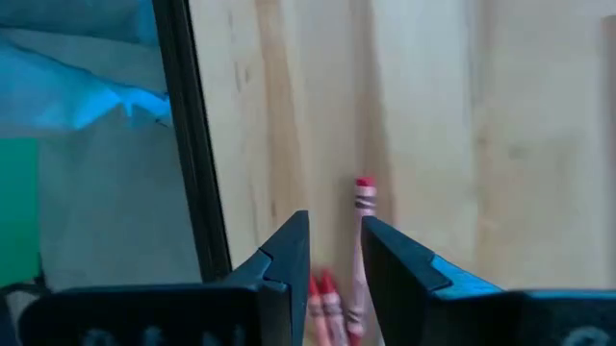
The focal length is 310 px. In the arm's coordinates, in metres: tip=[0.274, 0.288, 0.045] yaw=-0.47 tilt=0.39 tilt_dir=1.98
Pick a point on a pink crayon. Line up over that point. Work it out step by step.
Pink crayon: at (364, 183)
Spot straight below the gripper: (363, 199)
Gap right in the image ≈ 0.000 m
Gap up in the image ≈ 0.008 m
Image right, in the arm's axes = (cos(yaw), sin(yaw)) = (cos(-0.47), sin(-0.47)) = (0.892, -0.453)
Image up, in the arm's axes = (-sin(yaw), cos(yaw)) = (0.453, 0.892)
Move = gap right × image right + gap up × image up = 0.000 × (0.892, -0.453) + 0.008 × (0.453, 0.892) = (0.004, 0.007) m
Target = tip + move = (0.274, 0.288) + (0.004, 0.007) = (0.278, 0.295) m
Length of the move = √(0.004² + 0.007²) = 0.008 m
Lined up before the move (within 0.02 m)? 0.008 < 0.02, so yes
